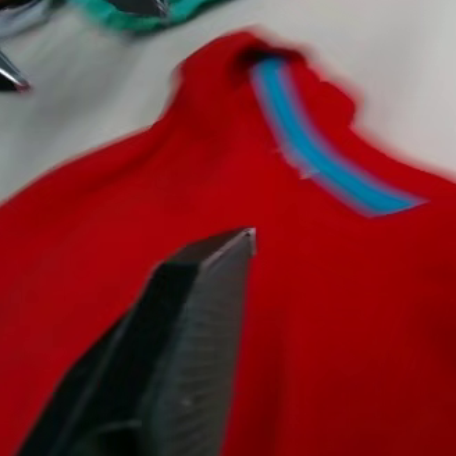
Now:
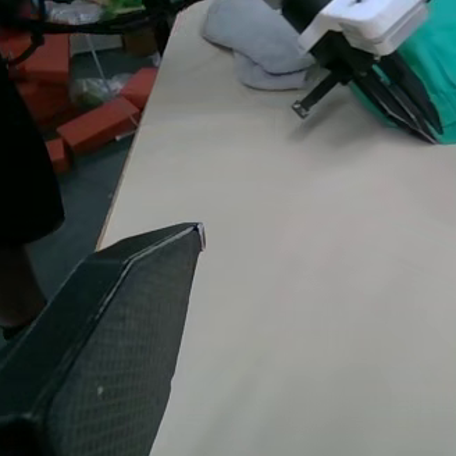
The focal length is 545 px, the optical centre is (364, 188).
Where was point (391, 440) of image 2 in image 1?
hidden
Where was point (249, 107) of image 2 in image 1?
hidden
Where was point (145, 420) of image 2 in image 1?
on the gripper
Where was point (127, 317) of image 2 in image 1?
on the gripper
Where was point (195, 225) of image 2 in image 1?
on the gripper
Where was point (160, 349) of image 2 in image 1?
on the gripper
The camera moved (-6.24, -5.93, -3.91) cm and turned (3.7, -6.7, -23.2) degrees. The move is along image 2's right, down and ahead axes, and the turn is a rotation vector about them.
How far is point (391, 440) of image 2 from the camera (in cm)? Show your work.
In image 1: hidden, so can't triangulate
Depth ≈ 21.0 cm
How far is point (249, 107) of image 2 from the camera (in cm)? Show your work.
In image 1: hidden, so can't triangulate
Depth ≈ 42.1 cm
